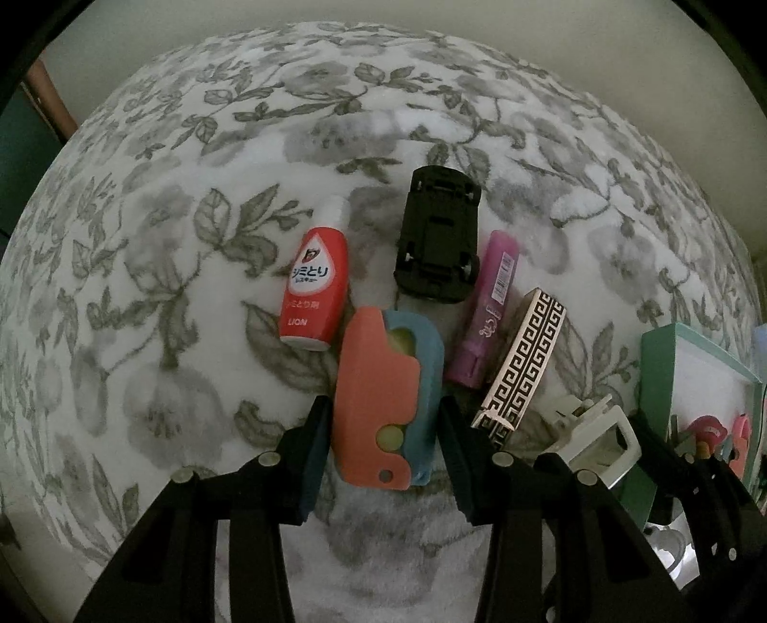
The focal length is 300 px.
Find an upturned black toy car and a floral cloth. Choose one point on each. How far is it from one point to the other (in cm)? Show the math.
Upturned black toy car: at (439, 240), depth ≈ 11.6 cm
Floral cloth: at (144, 288), depth ≈ 13.3 cm
Gap in the image plane ≈ 16.6 cm
Depth gap = 13.3 − 11.6 = 1.7 cm
Straight-line distance = √(gap in the image plane² + depth gap²) = √(16.6² + 1.7²) = 16.7 cm
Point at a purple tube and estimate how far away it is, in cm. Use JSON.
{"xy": [489, 307], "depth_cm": 12.4}
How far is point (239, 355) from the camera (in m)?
0.127
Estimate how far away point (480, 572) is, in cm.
10.5
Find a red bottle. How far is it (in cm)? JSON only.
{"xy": [314, 283], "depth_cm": 11.7}
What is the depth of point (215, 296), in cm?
13.3
